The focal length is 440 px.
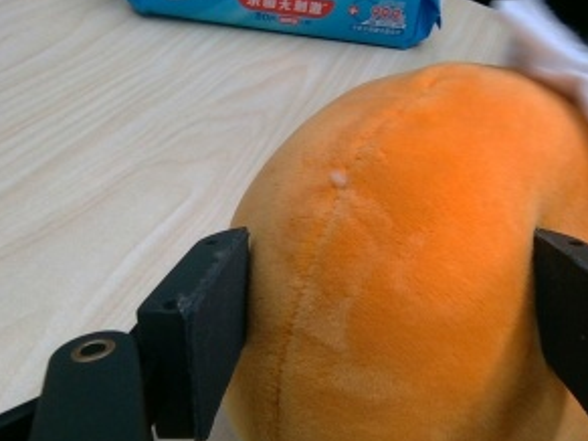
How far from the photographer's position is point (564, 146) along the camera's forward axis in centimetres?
8.6

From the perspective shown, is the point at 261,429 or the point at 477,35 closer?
the point at 261,429

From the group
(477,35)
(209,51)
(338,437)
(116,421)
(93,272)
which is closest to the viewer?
(116,421)

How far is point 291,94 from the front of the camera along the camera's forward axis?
26.0 centimetres

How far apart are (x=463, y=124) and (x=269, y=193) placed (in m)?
0.042

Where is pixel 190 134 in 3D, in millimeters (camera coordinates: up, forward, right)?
(43, 227, -50)

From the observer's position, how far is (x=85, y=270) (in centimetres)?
17.3

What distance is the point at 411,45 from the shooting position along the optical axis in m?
0.311

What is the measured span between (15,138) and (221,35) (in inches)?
5.40

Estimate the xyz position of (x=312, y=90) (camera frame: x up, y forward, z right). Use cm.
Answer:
(7.8, 26.6, 1.2)

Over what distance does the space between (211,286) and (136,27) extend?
0.261 metres

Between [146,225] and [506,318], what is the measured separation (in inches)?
6.02

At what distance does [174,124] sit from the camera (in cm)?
23.1

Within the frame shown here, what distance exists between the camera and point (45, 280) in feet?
0.554

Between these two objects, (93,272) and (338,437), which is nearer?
(338,437)

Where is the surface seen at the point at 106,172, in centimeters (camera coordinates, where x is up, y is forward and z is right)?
(2.1, 20.5, -8.2)

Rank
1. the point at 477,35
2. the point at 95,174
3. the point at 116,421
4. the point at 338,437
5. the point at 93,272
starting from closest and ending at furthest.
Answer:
1. the point at 116,421
2. the point at 338,437
3. the point at 93,272
4. the point at 95,174
5. the point at 477,35

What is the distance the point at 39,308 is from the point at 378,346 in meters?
0.136

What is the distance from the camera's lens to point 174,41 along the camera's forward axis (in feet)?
0.912

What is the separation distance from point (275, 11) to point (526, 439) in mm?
276

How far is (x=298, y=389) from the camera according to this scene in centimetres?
7.6

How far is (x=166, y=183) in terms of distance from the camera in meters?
0.205

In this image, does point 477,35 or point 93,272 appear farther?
point 477,35
